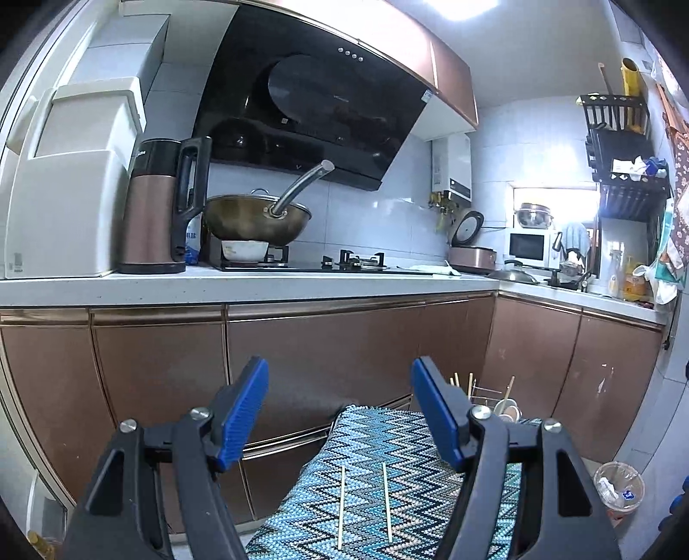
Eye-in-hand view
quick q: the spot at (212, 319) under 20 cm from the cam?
No.
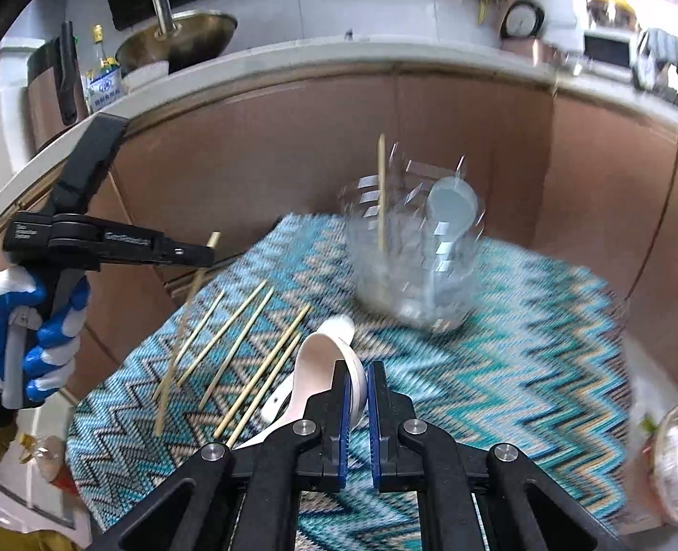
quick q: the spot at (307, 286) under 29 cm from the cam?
No.
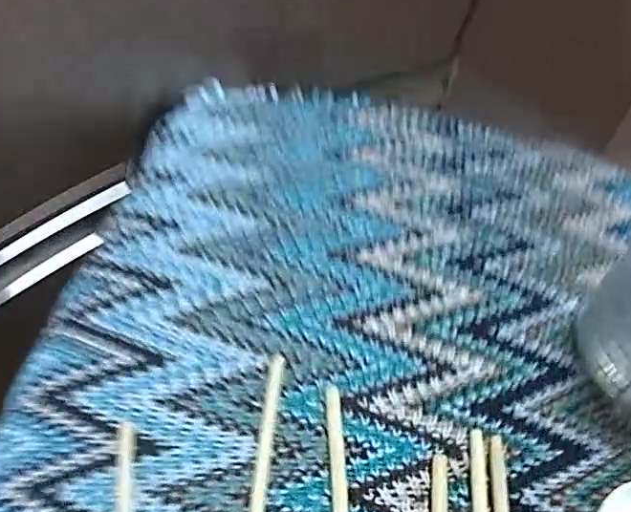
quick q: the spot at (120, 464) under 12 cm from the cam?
No.
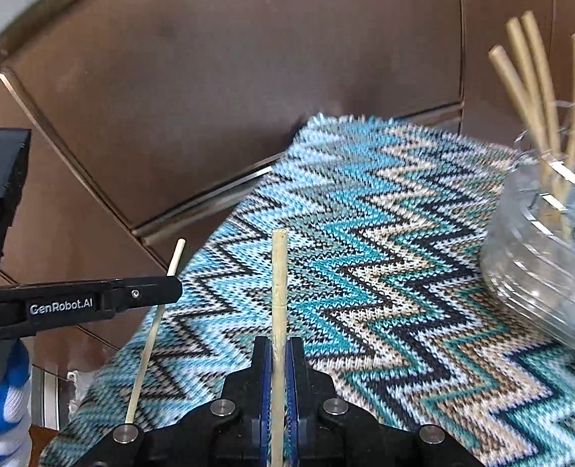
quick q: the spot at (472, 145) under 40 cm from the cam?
Yes.
